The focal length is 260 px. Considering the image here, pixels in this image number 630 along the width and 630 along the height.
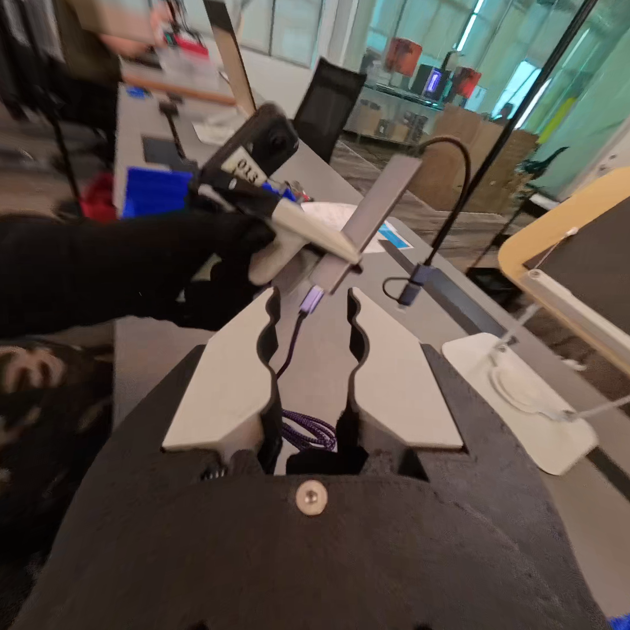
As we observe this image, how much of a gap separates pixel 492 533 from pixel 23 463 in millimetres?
420

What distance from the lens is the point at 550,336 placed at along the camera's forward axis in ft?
6.33

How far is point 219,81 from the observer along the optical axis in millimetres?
1694

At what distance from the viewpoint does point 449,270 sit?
70.5 centimetres

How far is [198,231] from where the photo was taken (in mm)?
188

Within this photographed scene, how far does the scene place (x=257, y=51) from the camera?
3.93 metres

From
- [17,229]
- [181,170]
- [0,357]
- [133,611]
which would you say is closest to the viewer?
[133,611]

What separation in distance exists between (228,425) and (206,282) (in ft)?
0.53

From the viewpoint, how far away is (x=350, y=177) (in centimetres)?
337.5

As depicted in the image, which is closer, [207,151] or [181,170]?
[181,170]

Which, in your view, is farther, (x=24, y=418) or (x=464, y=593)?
(x=24, y=418)

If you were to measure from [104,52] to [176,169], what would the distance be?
1.45 metres

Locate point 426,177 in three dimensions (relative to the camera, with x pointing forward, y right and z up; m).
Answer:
(3.265, 1.376, 1.705)

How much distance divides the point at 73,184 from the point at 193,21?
3.79 meters

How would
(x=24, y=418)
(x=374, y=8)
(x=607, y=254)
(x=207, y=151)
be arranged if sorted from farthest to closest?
(x=374, y=8), (x=207, y=151), (x=607, y=254), (x=24, y=418)

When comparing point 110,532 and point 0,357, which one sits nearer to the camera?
point 110,532

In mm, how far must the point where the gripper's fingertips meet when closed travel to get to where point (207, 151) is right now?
1002

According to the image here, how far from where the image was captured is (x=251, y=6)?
3580 millimetres

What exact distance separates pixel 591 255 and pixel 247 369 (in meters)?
0.48

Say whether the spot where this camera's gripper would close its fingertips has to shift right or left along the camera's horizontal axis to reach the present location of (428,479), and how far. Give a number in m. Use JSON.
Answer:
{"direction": "right", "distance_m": 0.024}

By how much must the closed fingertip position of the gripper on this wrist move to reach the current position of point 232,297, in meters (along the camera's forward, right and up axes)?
(0.060, -0.067, -0.001)

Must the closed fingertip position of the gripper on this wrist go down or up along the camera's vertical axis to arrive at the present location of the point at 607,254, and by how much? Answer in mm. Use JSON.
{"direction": "up", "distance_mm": 63}

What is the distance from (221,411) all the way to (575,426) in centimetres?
58.3

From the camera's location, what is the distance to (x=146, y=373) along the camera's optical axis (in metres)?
0.31

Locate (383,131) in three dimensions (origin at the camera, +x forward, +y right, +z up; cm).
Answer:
(491.2, 126.5, 341.8)

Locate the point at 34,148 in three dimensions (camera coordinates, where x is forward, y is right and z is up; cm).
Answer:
(196.9, -208.8, 124.0)

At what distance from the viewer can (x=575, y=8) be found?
3.69 m
